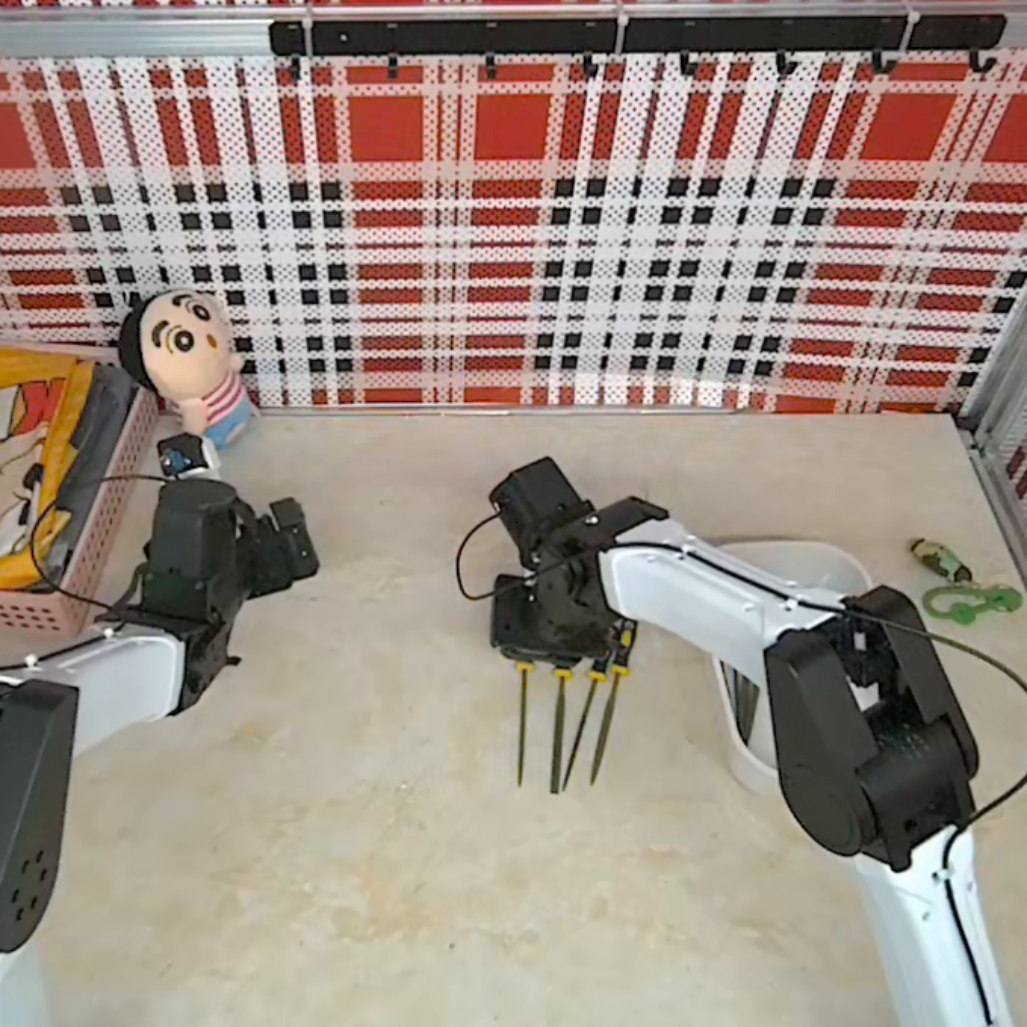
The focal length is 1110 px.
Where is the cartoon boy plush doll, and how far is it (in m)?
(177, 339), 1.106 m
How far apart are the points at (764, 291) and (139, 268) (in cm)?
65.6
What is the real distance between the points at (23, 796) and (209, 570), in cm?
30.0
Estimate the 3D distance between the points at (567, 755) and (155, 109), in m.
0.69
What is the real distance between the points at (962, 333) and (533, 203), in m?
0.50
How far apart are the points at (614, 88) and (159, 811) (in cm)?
74.8
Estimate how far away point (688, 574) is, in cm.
70.4
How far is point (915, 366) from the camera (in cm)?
123.6
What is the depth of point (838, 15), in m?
0.92
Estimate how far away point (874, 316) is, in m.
1.19
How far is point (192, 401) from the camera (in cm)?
115.7
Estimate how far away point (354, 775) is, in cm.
96.1
